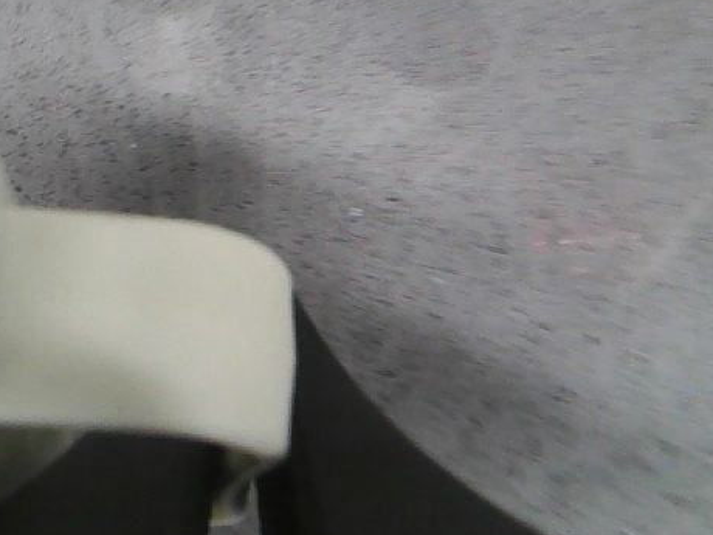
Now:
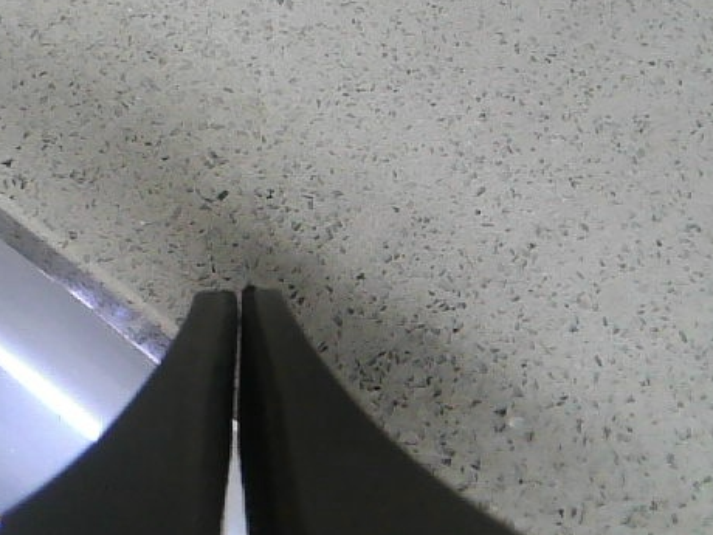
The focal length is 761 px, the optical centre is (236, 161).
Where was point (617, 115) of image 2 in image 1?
out of view
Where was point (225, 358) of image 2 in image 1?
on the gripper
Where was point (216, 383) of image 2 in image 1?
on the gripper
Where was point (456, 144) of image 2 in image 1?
out of view
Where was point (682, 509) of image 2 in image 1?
out of view
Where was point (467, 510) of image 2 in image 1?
on the gripper
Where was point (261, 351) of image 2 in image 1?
on the gripper
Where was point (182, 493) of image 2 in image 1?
on the gripper
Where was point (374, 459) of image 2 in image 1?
on the gripper
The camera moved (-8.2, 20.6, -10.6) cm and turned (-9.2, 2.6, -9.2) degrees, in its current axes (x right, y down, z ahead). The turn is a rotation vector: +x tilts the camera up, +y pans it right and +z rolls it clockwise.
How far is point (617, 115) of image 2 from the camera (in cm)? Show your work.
Match in image 1: out of view, so can't triangulate
Depth by eye: about 26.4 cm
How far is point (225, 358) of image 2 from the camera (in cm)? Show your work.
Match in image 1: it moves with the camera, so can't triangulate
Depth by eye: about 9.1 cm
